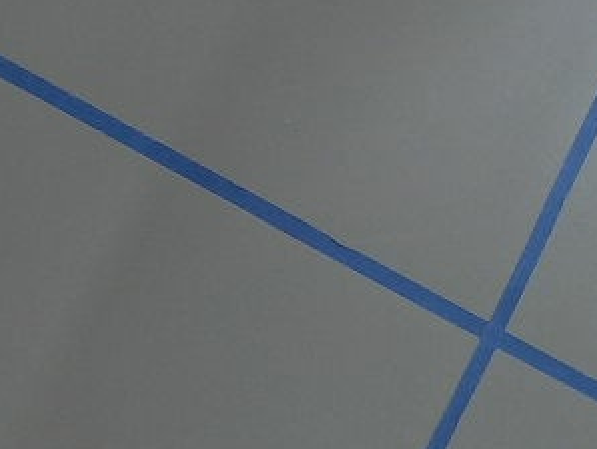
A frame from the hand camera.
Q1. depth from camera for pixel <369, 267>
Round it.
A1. About 50 cm.

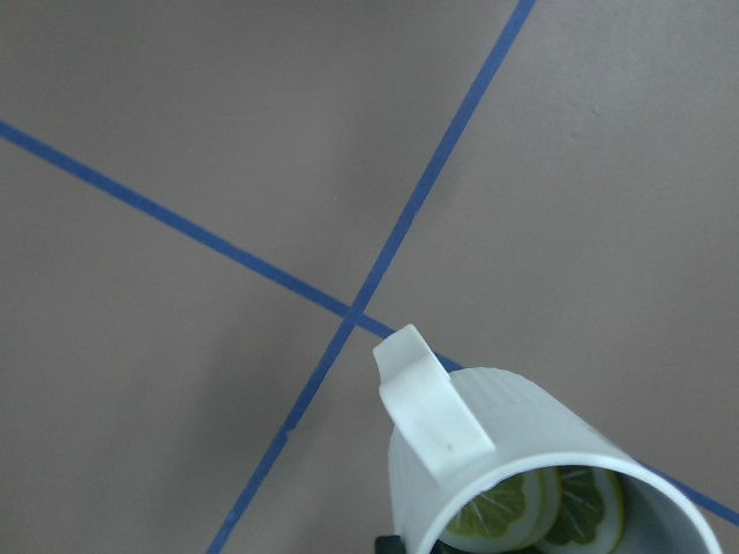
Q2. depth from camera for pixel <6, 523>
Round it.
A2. About 40 cm.

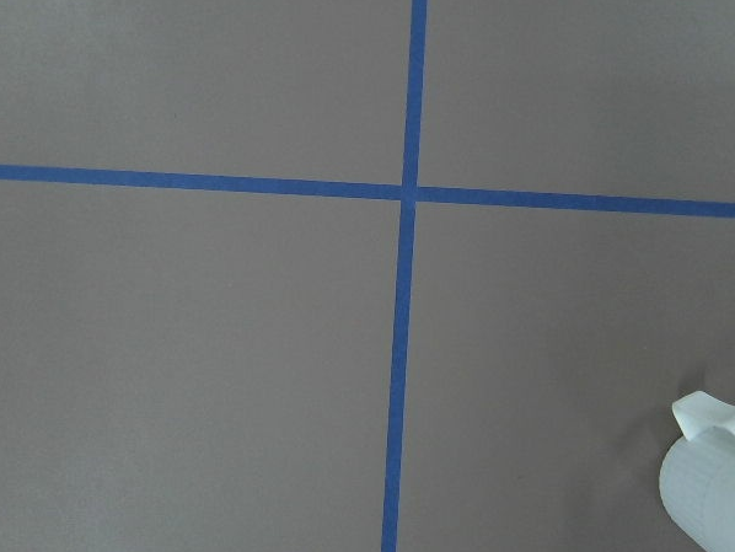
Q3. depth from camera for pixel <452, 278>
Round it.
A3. About 38 cm.

